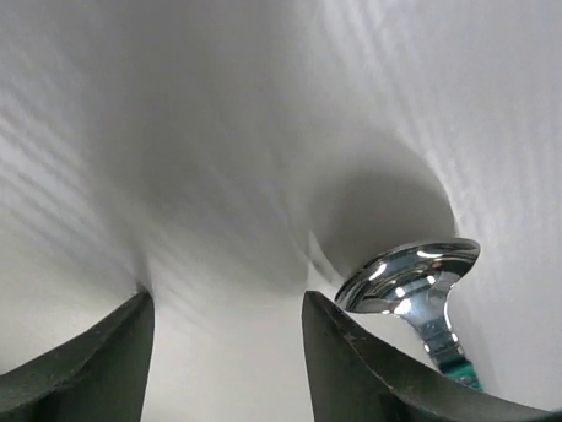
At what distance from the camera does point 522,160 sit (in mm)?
132

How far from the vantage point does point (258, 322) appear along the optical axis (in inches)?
6.37

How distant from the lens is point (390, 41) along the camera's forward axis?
0.336ft

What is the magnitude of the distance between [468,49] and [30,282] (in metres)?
0.125

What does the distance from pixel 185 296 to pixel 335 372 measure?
6.1 cm

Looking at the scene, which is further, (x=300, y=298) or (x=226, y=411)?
(x=226, y=411)

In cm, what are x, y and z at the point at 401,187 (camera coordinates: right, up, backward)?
(3.2, 0.6, -13.1)

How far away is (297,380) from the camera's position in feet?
0.641

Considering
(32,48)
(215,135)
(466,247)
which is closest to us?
(32,48)

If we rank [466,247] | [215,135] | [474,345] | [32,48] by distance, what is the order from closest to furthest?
[32,48], [215,135], [466,247], [474,345]

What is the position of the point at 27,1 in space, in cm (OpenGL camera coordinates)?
(-4.5, 3.7, -8.3)

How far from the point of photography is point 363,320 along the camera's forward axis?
172 mm

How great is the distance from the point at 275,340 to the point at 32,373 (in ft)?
0.337

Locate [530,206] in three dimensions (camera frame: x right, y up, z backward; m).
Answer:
(0.072, 0.001, -0.145)

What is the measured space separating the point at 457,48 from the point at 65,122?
85mm

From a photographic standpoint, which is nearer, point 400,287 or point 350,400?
point 350,400

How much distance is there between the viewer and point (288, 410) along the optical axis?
21.2 centimetres

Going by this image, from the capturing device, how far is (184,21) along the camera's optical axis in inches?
3.58

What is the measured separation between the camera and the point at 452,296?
17.0 centimetres

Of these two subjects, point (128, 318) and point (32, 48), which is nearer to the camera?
point (32, 48)

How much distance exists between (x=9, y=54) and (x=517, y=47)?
0.105m

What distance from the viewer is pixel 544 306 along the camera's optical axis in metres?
0.185

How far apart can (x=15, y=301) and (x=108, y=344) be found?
5.7 centimetres
